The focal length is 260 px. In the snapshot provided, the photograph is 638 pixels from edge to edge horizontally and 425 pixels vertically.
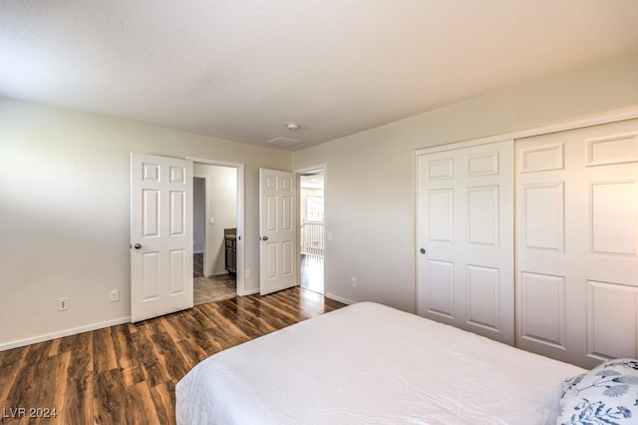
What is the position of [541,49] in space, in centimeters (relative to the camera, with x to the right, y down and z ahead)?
(149, -109, 175)

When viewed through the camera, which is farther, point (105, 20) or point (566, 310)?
point (566, 310)

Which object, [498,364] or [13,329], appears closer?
[498,364]

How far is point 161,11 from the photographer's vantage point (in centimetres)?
139

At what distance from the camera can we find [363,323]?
1.73 metres

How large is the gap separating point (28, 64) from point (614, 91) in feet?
13.7

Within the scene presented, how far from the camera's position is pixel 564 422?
80 cm

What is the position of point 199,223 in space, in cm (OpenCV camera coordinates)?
(-332, 32, 730)

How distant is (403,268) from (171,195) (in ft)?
9.79

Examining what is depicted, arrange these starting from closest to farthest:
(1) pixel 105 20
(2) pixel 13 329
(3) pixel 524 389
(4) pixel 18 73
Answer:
(3) pixel 524 389 → (1) pixel 105 20 → (4) pixel 18 73 → (2) pixel 13 329

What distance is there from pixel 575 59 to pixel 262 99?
7.99 feet

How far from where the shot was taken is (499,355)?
1355 millimetres

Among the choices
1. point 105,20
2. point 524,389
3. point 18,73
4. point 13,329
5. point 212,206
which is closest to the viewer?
point 524,389

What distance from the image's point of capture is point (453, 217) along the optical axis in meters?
2.66

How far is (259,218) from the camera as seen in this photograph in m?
4.12

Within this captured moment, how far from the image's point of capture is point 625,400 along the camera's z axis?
2.51 feet

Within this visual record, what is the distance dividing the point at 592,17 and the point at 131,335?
442 centimetres

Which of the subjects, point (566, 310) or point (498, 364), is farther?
point (566, 310)

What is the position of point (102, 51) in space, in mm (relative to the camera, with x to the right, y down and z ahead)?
(-1430, -1062, 1727)

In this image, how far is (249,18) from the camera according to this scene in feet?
4.76

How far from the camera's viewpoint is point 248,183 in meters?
4.11

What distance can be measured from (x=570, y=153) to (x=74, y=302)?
4.84m

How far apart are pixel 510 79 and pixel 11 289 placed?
4860 millimetres
